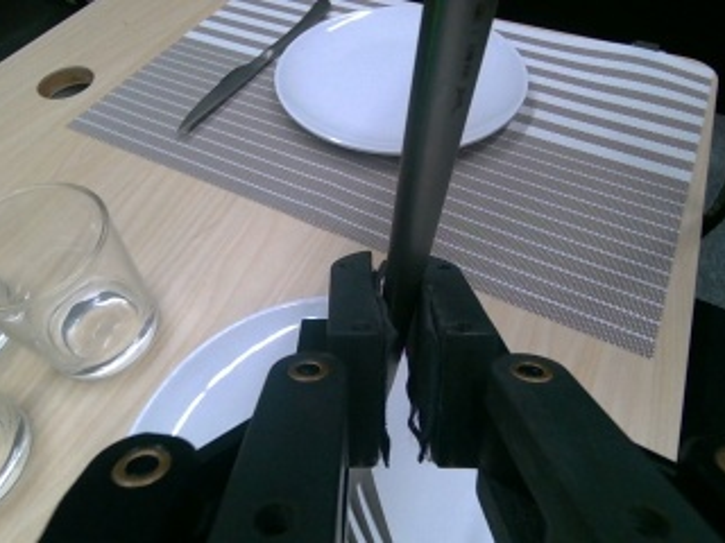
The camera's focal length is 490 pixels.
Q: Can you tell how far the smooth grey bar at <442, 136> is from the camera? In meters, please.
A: 0.072
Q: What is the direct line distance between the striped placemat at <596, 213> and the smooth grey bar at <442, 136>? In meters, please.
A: 0.299
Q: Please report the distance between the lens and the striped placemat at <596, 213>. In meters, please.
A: 0.333
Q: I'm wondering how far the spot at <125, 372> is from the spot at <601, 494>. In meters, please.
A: 0.272
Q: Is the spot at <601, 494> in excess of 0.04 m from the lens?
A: yes
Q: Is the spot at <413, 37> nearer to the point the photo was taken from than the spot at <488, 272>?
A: no
